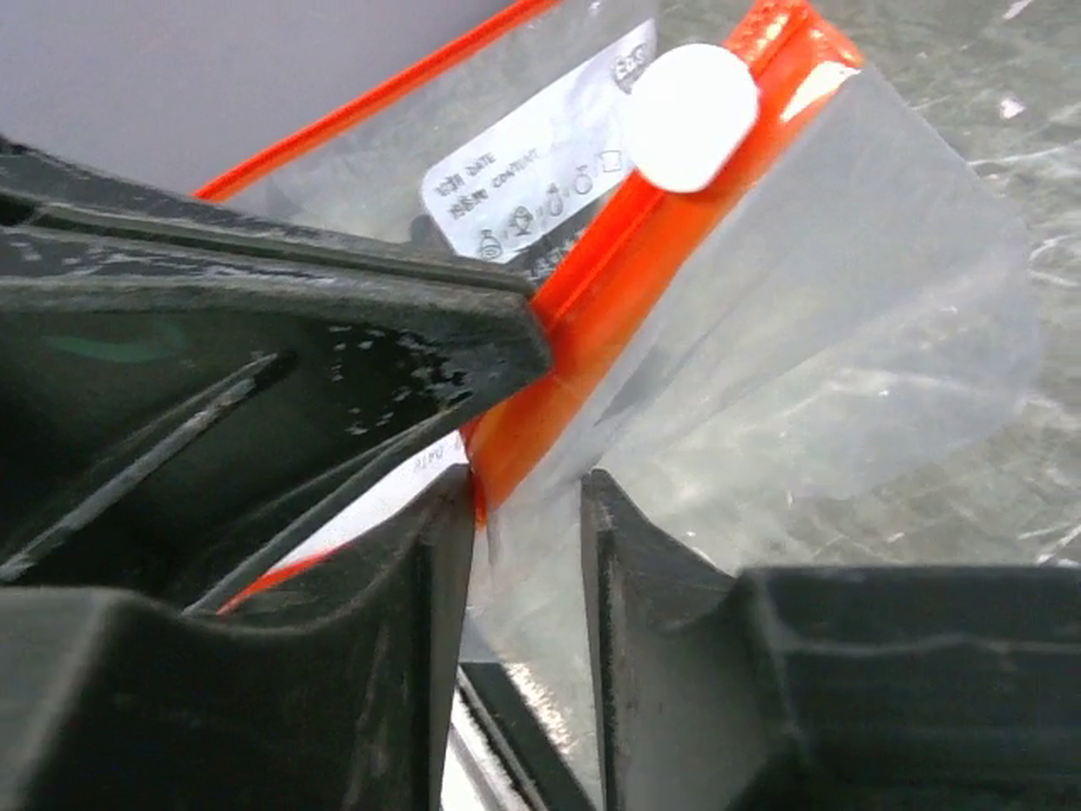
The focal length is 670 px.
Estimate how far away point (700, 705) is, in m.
0.05
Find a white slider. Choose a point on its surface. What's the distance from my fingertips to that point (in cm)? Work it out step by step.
Where the fingertips would meet: pixel (539, 476), depth ≈ 14.9 cm
White slider: pixel (693, 110), depth ≈ 7.8 cm
Ahead = object depth - fingertip depth = 7.8 - 14.9 = -7.1 cm
Right of the fingertips ≈ 2.0 cm
Down from the fingertips ≈ -5.1 cm
Straight-line distance = √(ahead² + right² + down²) = √((-7.1)² + 2.0² + (-5.1)²) = 9.0 cm
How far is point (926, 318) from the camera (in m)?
0.36
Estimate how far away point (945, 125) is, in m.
0.39
